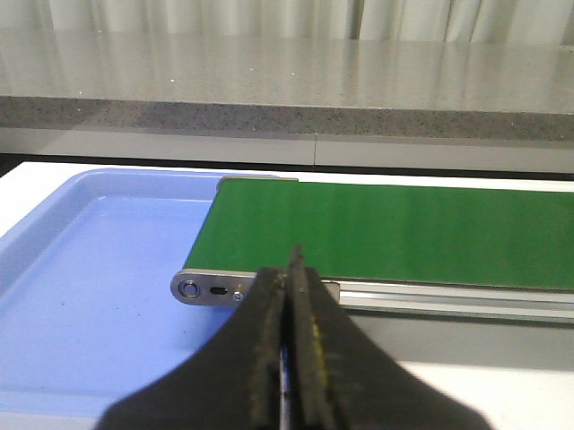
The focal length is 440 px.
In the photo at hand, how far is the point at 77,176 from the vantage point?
0.514 metres

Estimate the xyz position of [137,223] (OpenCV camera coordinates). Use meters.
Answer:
(-0.164, 0.031, 0.484)

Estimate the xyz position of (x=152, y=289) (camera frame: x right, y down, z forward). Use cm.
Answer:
(-11.8, 8.2, 38.4)

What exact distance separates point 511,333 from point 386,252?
0.125 meters

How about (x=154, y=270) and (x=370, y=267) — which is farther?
(x=154, y=270)

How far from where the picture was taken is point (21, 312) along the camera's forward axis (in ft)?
1.168

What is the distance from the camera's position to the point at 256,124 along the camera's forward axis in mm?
592

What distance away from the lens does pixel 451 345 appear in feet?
1.115

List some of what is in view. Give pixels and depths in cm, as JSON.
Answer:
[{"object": "blue tray", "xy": [98, 295], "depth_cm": 37.7}]

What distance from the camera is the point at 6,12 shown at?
1.071m

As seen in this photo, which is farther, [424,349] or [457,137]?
[457,137]

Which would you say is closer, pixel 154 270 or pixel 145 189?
pixel 154 270

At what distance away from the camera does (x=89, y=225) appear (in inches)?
18.82

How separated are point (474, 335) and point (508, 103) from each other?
37.4 centimetres

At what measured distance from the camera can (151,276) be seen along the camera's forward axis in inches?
15.78

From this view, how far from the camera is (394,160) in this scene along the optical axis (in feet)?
2.021

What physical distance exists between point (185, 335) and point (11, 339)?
5.05 inches

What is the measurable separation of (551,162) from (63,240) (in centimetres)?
61.7
